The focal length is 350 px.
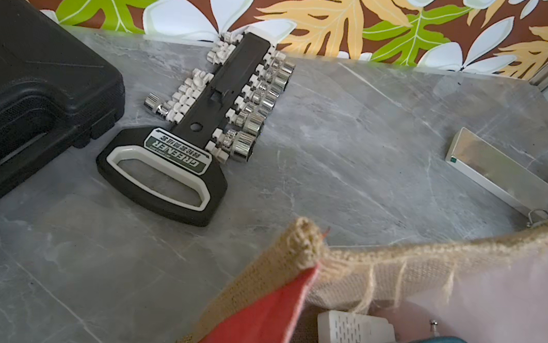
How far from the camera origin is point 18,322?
26.3 cm

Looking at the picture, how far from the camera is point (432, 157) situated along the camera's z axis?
535mm

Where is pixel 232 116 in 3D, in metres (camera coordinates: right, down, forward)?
(-0.052, -0.063, 0.429)

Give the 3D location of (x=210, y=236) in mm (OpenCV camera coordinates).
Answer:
(-66, 63, 353)

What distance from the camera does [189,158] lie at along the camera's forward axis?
372mm

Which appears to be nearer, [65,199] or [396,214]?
[65,199]

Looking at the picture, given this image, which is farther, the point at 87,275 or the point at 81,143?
the point at 81,143

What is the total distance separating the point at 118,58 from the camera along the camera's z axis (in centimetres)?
43.8

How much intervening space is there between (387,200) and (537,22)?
50.4 centimetres

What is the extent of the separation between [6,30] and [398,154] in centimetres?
48.5

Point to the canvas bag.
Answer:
[357,257]

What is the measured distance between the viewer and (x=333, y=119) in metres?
0.508

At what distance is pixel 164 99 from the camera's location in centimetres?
42.6

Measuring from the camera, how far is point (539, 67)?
0.789 metres

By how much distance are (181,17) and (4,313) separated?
400 mm

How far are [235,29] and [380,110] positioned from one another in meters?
0.253

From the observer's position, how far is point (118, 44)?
0.449 metres

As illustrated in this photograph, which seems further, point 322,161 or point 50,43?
point 322,161
